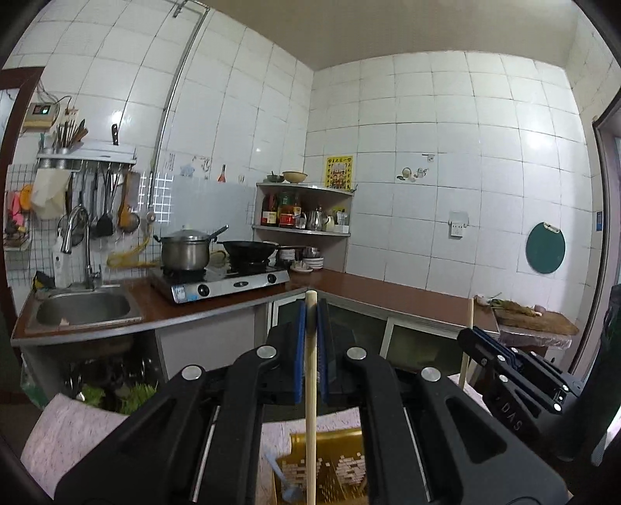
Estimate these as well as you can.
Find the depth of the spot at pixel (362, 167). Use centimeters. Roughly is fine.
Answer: 183 cm
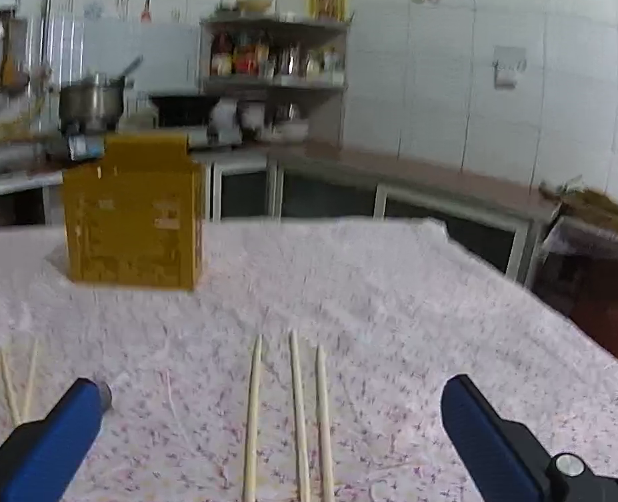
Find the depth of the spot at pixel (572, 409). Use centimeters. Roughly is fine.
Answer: 28 cm
